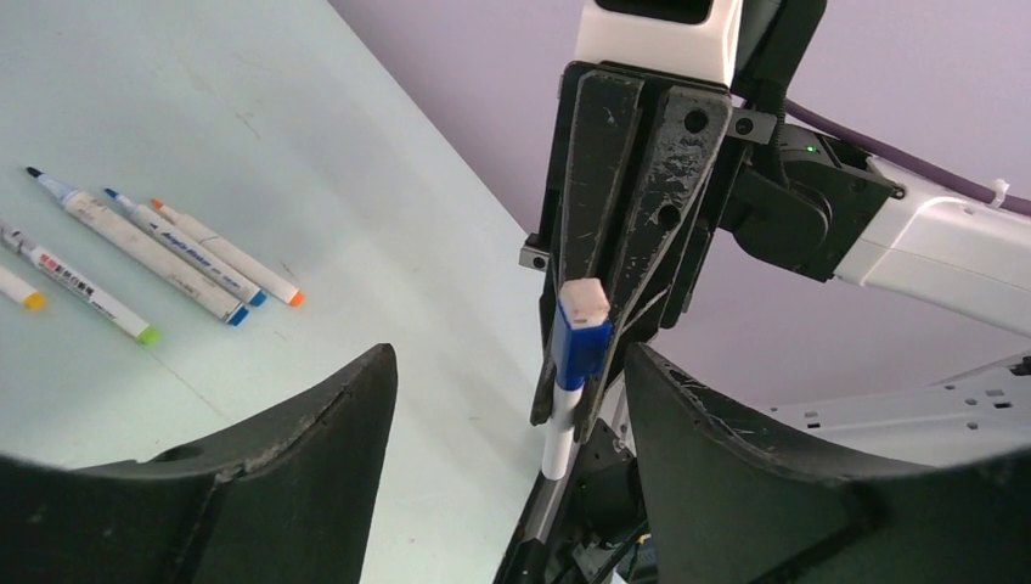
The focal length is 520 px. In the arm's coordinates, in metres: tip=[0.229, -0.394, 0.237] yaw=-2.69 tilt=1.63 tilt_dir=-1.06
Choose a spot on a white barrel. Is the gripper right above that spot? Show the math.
White barrel: pixel (88, 209)
Where the gripper would land: (510, 355)
Gap right in the image ≈ -0.140 m
Gap up in the image ≈ 0.152 m
Image right, in the arm's axes = (cos(yaw), sin(yaw)) = (cos(-2.69), sin(-2.69)) = (-0.900, -0.436)
Image up, in the arm's axes = (-sin(yaw), cos(yaw)) = (0.436, -0.900)
Move = gap right × image right + gap up × image up = -0.140 × (-0.900, -0.436) + 0.152 × (0.436, -0.900) = (0.192, -0.076) m
New position = tip + move = (0.229, -0.394) + (0.192, -0.076) = (0.421, -0.470) m
Length of the move = √(0.192² + (-0.076)²) = 0.206 m
Lined up (within 0.02 m)? 0.206 ≥ 0.02, so no
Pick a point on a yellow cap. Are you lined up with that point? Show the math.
Yellow cap: pixel (33, 303)
Where the gripper would land: (510, 355)
Gap right in the image ≈ -0.132 m
Gap up in the image ≈ 0.091 m
Image right, in the arm's axes = (cos(yaw), sin(yaw)) = (cos(-2.69), sin(-2.69)) = (-0.900, -0.436)
Image up, in the arm's axes = (-sin(yaw), cos(yaw)) = (0.436, -0.900)
Move = gap right × image right + gap up × image up = -0.132 × (-0.900, -0.436) + 0.091 × (0.436, -0.900) = (0.158, -0.024) m
New position = tip + move = (0.229, -0.394) + (0.158, -0.024) = (0.387, -0.418) m
Length of the move = √(0.158² + (-0.024)²) = 0.160 m
Lined up (within 0.02 m)? 0.160 ≥ 0.02, so no
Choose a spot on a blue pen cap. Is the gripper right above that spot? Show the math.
Blue pen cap: pixel (578, 346)
Where the gripper would land: (510, 355)
Gap right in the image ≈ 0.009 m
Gap up in the image ≈ -0.003 m
Image right, in the arm's axes = (cos(yaw), sin(yaw)) = (cos(-2.69), sin(-2.69)) = (-0.900, -0.436)
Image up, in the arm's axes = (-sin(yaw), cos(yaw)) = (0.436, -0.900)
Move = gap right × image right + gap up × image up = 0.009 × (-0.900, -0.436) + (-0.003) × (0.436, -0.900) = (-0.009, -0.001) m
New position = tip + move = (0.229, -0.394) + (-0.009, -0.001) = (0.220, -0.395) m
Length of the move = √((-0.009)² + (-0.001)²) = 0.009 m
Lined up (within 0.02 m)? 0.009 < 0.02, so yes
